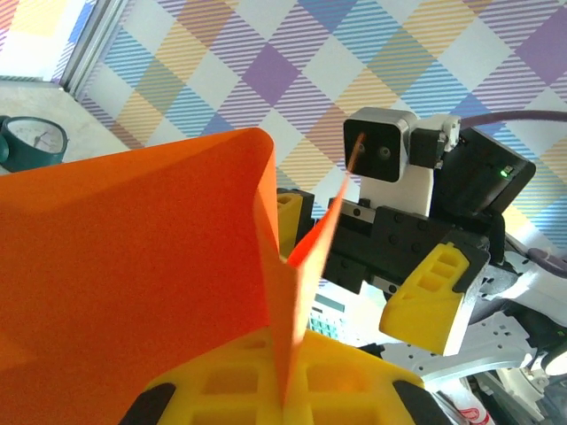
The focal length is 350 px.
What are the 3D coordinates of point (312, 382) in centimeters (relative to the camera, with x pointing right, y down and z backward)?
(0.7, 3.5, -7.2)

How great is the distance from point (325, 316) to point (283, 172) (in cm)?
31.2

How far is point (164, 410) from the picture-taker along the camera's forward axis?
0.184 feet

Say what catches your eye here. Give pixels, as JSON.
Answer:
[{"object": "paper plane", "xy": [133, 265]}]

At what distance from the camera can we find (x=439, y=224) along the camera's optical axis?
8.33 inches

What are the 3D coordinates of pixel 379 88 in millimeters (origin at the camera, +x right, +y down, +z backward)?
(192, -237, -657)

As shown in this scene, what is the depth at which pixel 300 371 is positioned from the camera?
6.7 cm

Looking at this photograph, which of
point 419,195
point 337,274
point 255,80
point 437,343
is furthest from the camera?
point 255,80

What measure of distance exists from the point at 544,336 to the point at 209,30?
744 millimetres

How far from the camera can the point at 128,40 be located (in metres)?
0.730

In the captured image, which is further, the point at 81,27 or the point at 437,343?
the point at 81,27

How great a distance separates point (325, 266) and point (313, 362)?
0.193m

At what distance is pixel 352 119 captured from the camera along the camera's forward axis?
22.5cm

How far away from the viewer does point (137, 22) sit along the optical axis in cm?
71.3

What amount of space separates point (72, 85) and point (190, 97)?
27.2 cm

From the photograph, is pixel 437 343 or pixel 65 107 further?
pixel 65 107

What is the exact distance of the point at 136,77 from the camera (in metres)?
0.751

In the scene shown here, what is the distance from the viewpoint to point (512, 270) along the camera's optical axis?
12.27 inches
